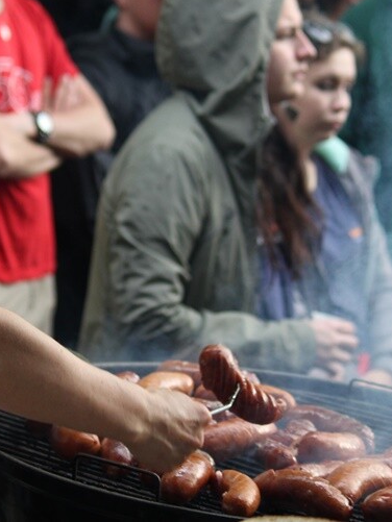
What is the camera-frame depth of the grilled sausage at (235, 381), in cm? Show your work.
Edges: (201, 351), (274, 422)
True size across the view ≈ 24.1 cm
Size in pixels = sqrt((274 - 201)^2 + (422 - 351)^2) = 102 px
Focal length ≈ 1120 px
Distance from the camera = focal length * true size / size in pixels = 1120 * 24.1 / 102 = 264.6 cm
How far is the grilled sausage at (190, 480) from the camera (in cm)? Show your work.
Edges: (162, 498), (213, 461)
True size across the view ≈ 13.6 cm
Size in pixels = sqrt((213 - 162)^2 + (498 - 461)^2) = 63 px
Distance from the camera = focal length * true size / size in pixels = 1120 * 13.6 / 63 = 241.8 cm
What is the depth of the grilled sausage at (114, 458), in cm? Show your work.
Edges: (116, 440), (116, 477)
True size across the view ≈ 8.6 cm
Size in pixels = 477 - 440 = 37 px
Distance from the camera = focal length * true size / size in pixels = 1120 * 8.6 / 37 = 260.3 cm
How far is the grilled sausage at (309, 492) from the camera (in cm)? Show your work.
Edges: (258, 487), (349, 500)
True size across the view ≈ 19.9 cm
Size in pixels = sqrt((349 - 258)^2 + (500 - 487)^2) = 92 px
Distance from the camera = focal length * true size / size in pixels = 1120 * 19.9 / 92 = 242.3 cm
